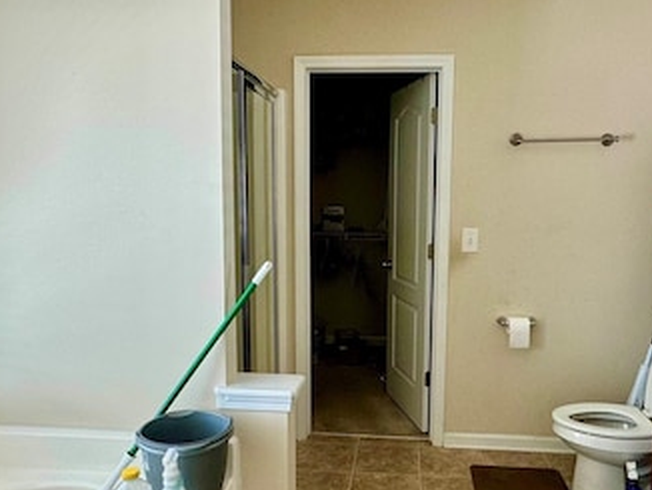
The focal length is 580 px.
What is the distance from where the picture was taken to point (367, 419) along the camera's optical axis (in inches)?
137

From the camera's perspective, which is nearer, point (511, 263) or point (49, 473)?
point (49, 473)

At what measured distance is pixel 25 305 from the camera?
2.02m

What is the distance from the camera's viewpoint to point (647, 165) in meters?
2.82

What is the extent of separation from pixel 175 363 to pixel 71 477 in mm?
500

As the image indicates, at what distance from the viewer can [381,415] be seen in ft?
11.6

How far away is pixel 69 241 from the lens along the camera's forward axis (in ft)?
6.48

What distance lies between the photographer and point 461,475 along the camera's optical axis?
2.77 meters

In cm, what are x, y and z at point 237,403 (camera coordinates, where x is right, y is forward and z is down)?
(-28, 185, 51)

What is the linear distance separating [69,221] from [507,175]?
2.03 meters

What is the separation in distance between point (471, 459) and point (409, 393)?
586mm

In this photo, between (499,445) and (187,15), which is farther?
(499,445)

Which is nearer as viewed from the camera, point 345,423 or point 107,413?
point 107,413

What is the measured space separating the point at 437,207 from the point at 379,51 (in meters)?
0.84

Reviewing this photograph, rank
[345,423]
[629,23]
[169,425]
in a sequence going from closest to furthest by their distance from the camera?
[169,425] < [629,23] < [345,423]

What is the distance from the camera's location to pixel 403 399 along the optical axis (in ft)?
11.6

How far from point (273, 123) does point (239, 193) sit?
73 centimetres

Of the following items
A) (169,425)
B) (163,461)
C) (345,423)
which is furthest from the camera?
(345,423)

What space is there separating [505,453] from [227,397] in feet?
5.99

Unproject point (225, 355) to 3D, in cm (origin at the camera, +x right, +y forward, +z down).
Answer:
(-32, 188, 36)

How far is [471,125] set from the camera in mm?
2931

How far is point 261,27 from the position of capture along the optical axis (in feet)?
10.1

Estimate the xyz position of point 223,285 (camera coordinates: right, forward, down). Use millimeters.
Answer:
(-328, 1892, 135)
